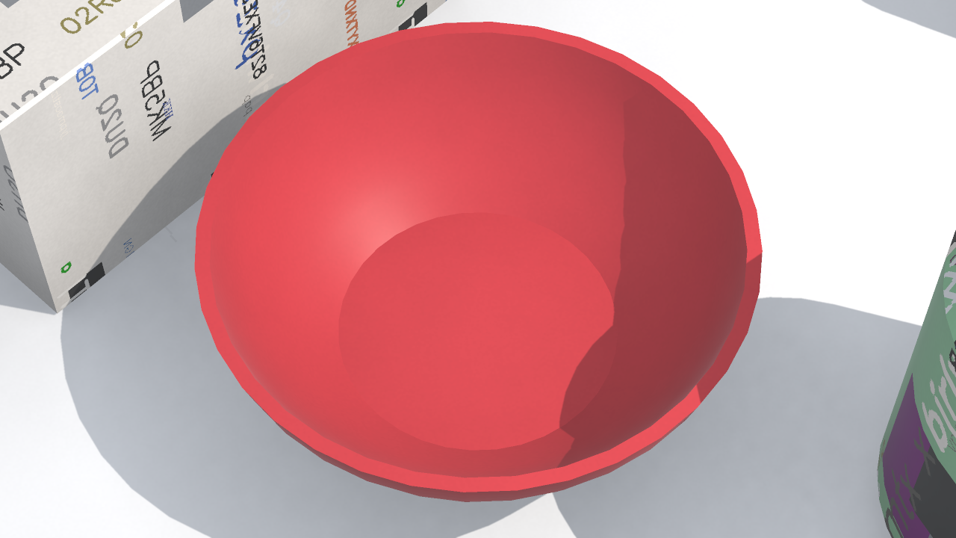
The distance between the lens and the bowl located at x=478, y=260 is 0.441 m.
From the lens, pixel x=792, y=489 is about 0.415 m away.
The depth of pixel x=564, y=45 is 0.432 m.
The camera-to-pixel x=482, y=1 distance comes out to 0.487 m.
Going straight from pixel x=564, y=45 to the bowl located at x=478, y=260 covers 0.050 m.
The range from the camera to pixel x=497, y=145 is 0.446 m.
